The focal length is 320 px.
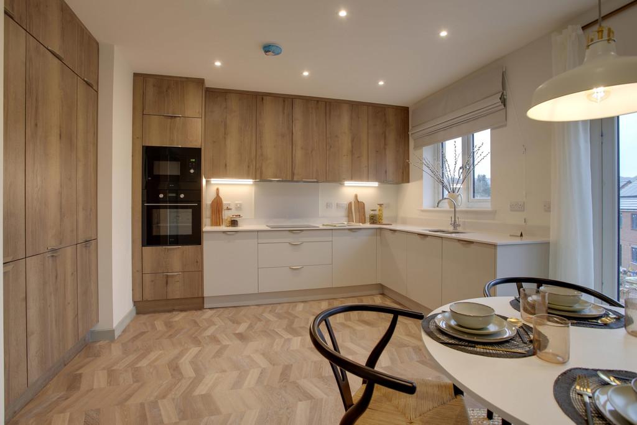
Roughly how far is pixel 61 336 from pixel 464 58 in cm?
394

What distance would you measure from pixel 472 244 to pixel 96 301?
3123mm

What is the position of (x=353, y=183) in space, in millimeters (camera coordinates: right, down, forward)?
(485, -411, 4461)

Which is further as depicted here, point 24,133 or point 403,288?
point 403,288

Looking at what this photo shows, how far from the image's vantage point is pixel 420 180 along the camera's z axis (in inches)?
167

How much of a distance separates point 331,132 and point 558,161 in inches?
97.6

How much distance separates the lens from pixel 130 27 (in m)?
2.48

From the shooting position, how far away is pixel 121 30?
253cm

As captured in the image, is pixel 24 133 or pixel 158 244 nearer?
pixel 24 133

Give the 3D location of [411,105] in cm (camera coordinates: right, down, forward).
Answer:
(128, -147, 437)

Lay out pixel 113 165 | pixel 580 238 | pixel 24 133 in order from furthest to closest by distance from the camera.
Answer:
1. pixel 113 165
2. pixel 580 238
3. pixel 24 133

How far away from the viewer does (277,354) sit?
245 cm

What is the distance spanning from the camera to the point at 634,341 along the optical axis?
935 millimetres

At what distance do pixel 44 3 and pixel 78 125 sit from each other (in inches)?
29.7

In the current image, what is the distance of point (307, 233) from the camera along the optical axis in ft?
12.3

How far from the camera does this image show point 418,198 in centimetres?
424

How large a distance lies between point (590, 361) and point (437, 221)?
3.15 m

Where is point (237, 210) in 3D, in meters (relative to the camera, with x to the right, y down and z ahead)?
(-1.03, -0.03, 4.06)

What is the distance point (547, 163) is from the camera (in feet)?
8.45

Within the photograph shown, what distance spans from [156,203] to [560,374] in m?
3.49

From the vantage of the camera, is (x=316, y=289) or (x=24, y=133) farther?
(x=316, y=289)

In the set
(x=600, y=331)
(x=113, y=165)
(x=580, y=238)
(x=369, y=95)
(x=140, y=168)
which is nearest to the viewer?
(x=600, y=331)

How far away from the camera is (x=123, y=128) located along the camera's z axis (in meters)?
2.99
